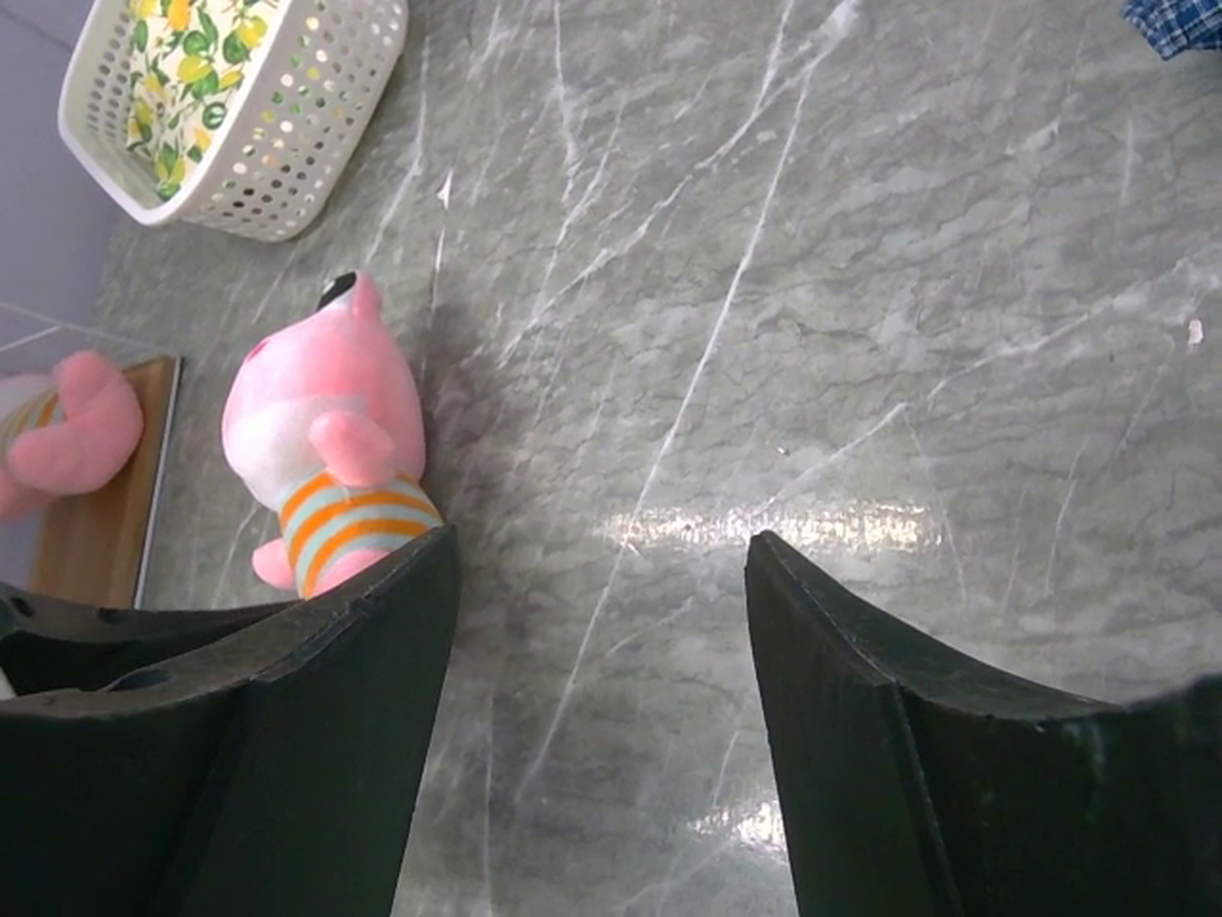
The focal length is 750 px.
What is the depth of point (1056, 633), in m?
0.219
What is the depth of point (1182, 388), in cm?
21.4
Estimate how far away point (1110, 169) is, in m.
0.236
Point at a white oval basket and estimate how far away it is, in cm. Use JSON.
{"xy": [270, 170], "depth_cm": 45.3}
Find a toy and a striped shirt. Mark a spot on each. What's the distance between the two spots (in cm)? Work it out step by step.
Toy: pixel (319, 425), depth ≈ 31.5 cm
Striped shirt: pixel (329, 520), depth ≈ 31.3 cm
Gap in the image plane ≈ 4.0 cm
Depth gap = 31.5 - 31.3 = 0.2 cm
Straight-line distance = √(gap in the image plane² + depth gap²) = √(4.0² + 0.2²) = 4.0 cm
